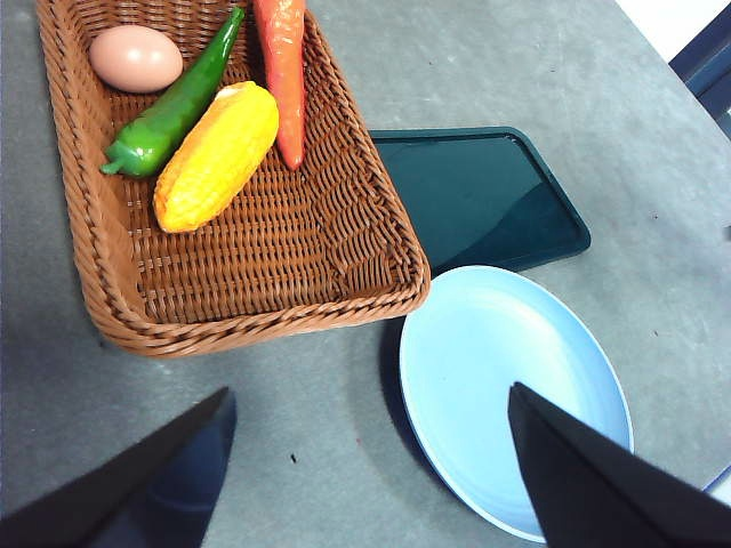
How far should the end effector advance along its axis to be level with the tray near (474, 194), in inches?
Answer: 15.5
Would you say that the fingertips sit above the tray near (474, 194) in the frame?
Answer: No
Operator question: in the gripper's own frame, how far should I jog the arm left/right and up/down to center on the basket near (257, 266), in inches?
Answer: left by 3.1, then down by 1.8
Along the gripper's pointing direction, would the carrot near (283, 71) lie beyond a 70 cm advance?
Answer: No
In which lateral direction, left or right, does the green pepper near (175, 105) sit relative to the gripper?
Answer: left
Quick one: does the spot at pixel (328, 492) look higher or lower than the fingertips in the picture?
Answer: Lower
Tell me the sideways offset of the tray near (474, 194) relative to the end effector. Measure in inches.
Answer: right by 3.8
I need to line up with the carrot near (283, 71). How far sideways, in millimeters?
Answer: left by 68
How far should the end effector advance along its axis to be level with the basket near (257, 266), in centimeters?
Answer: 22.4
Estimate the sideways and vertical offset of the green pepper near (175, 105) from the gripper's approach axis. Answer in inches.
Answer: left by 5.3, then up by 2.2
